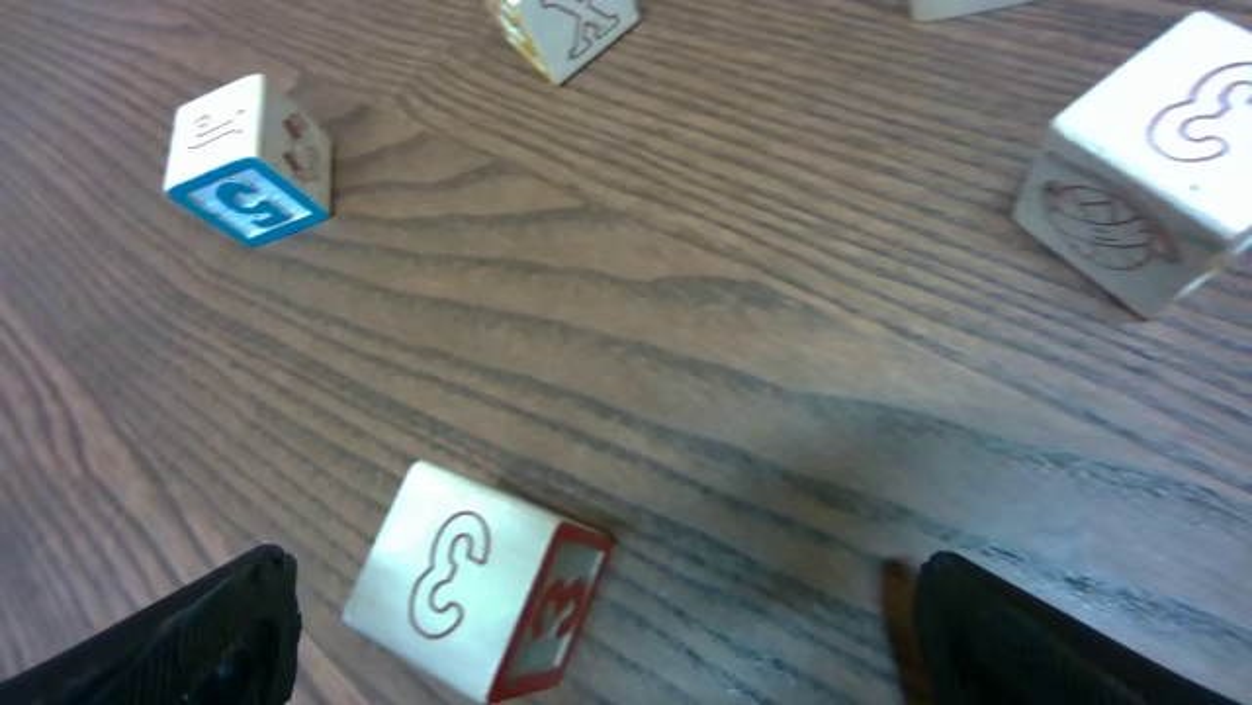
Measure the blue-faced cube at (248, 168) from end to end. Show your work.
True span ≈ 4.1 cm
Edge pixels: (204, 218), (302, 108)
Span in pixels = √((302 - 204)² + (218 - 108)²) = 147 px
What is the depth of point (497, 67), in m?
0.19
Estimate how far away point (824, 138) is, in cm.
14.6
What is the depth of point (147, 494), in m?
0.17
